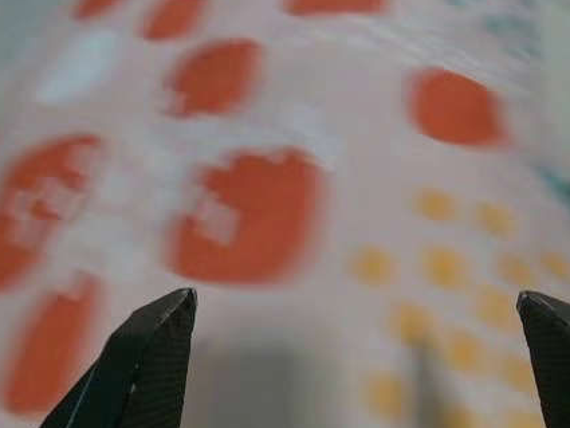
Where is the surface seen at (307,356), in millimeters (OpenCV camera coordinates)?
(8, 49, 187)

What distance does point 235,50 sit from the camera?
0.29 m

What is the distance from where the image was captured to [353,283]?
19.8 centimetres

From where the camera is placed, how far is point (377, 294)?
195 millimetres

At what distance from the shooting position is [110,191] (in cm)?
25.1

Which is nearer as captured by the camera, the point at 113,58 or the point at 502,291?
the point at 502,291

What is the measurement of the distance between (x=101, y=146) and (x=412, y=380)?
18.2cm

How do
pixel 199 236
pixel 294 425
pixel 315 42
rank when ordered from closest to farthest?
1. pixel 294 425
2. pixel 199 236
3. pixel 315 42

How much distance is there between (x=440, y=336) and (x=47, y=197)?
7.34 inches

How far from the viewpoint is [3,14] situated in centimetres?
61.8

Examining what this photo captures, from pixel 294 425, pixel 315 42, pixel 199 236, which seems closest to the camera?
pixel 294 425

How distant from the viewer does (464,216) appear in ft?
0.71

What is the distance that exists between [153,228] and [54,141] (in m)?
0.09

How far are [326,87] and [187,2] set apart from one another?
4.85 inches

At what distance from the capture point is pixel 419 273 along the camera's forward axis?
20.0 cm

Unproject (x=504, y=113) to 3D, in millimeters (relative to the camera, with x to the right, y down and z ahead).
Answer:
(117, -53, 286)

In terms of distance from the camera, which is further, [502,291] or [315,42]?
[315,42]

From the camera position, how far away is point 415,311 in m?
0.19

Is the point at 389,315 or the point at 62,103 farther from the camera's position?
the point at 62,103

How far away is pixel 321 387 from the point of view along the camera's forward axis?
0.18 m

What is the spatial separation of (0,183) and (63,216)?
0.173ft

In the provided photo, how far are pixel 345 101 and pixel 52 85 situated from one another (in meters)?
0.17

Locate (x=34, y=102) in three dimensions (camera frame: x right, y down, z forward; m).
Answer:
(-0.137, -0.061, 0.309)
